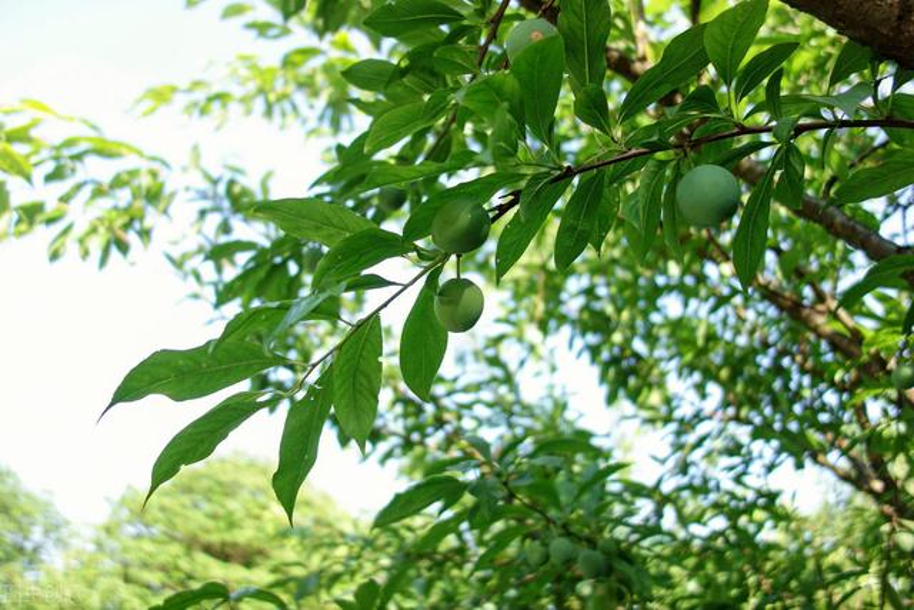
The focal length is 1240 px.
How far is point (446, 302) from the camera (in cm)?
64.9
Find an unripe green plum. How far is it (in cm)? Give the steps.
Pixel: (707, 196)
Edges: (679, 210), (736, 182)
Size in pixels = √((736 - 679)² + (210 - 182)²) = 64 px
Actual size ≈ 3.2 cm
Depth = focal length · actual size / size in pixels = 1240 · 3.2 / 64 = 62.0 cm
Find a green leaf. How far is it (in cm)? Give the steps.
Pixel: (193, 372)
Edges: (114, 390), (277, 356)
Size in pixels = √((277 - 114)² + (390 - 356)²) = 167 px
Actual size ≈ 8.9 cm
Depth = focal length · actual size / size in pixels = 1240 · 8.9 / 167 = 66.1 cm
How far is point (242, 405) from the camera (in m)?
0.656
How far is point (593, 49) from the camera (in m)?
0.640
